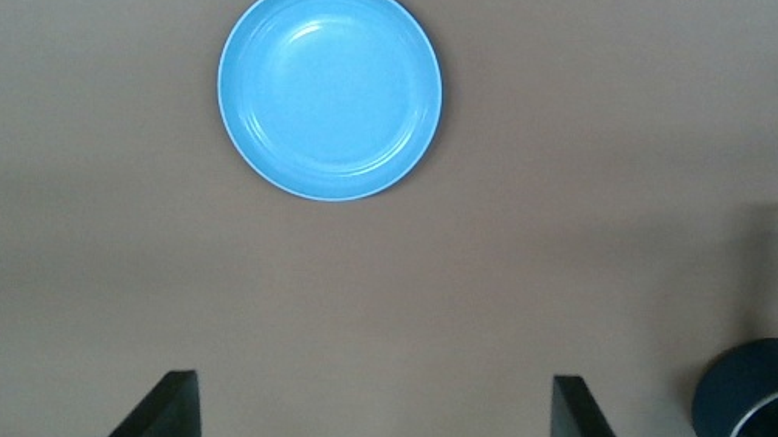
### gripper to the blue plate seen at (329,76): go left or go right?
left

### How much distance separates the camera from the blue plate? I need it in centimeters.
54.6 cm

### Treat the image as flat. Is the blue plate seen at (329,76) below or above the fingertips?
above

